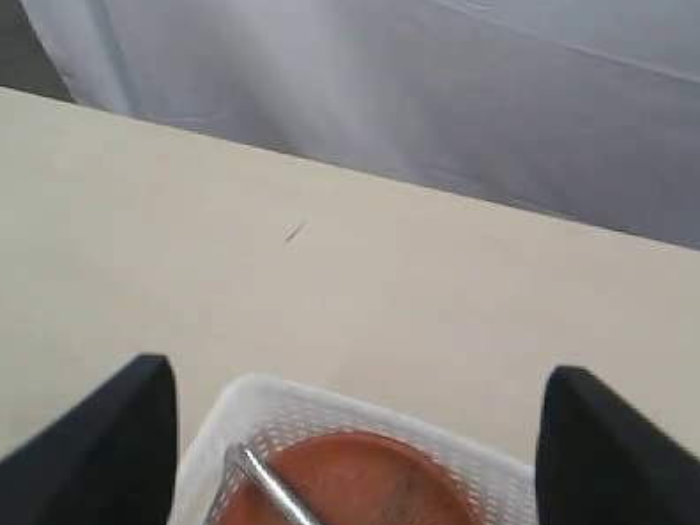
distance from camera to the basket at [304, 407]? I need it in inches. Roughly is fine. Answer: About 18 inches.
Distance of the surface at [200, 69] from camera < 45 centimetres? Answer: No.
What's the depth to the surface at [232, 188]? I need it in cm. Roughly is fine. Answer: Maybe 67 centimetres.
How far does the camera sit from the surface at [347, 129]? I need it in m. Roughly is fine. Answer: Looks like 1.08 metres.
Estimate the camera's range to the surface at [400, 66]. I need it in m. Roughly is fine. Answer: Estimated at 0.96 metres.
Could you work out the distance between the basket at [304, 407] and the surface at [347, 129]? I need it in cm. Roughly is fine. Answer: It comes to 66 centimetres.
